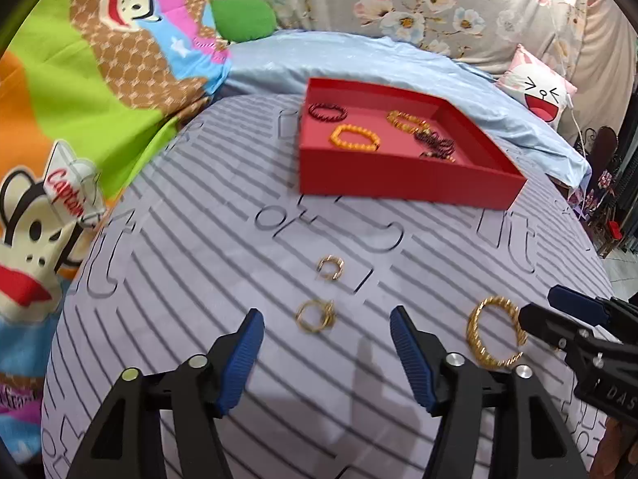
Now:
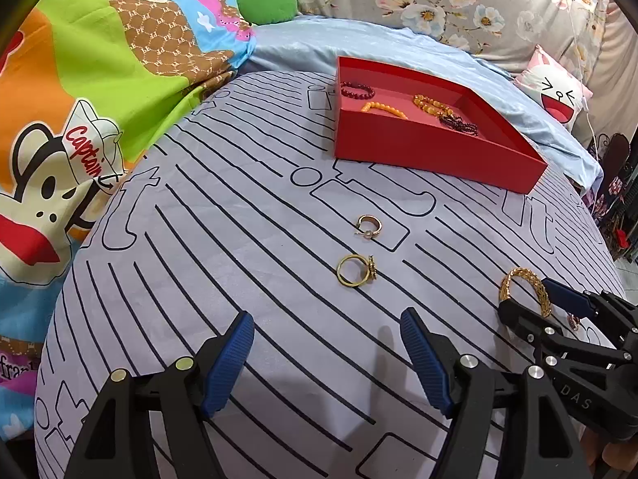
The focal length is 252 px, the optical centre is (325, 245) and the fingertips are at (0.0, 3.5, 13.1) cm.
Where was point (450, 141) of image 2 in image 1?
[419, 169]
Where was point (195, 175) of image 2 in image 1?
[167, 219]
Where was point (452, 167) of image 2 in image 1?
[423, 193]
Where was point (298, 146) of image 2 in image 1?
[265, 182]
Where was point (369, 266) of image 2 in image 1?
[327, 312]
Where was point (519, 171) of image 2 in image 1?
[495, 189]
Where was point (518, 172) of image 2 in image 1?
[494, 190]
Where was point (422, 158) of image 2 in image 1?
[390, 188]
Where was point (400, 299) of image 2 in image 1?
[360, 341]
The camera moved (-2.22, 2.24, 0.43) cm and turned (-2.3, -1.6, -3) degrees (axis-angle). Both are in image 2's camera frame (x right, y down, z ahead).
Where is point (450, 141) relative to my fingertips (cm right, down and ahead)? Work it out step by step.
Same point in image 1: (419, 169)
Lens distortion: too large to triangulate
Estimated depth ~ 18.9 cm
Right of the camera ~ 11.1 cm
Down from the camera ~ -9.1 cm
Offset = (right, down, depth) - fingertips = (11.1, -9.1, 18.9) - (0.0, 3.5, 13.1) = (11.1, -12.6, 5.8) cm
Would the fingertips close on that exact spot? no
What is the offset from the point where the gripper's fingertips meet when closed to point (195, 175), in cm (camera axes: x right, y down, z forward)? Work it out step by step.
Same point in image 1: (167, 219)
Lens distortion: too large to triangulate
Estimated depth ~ 18.9 cm
Right of the camera ~ -11.1 cm
Down from the camera ~ -6.0 cm
Offset = (right, down, depth) - fingertips = (-11.1, -6.0, 18.9) - (0.0, 3.5, 13.1) = (-11.1, -9.5, 5.8) cm
Would the fingertips close on that exact spot? no
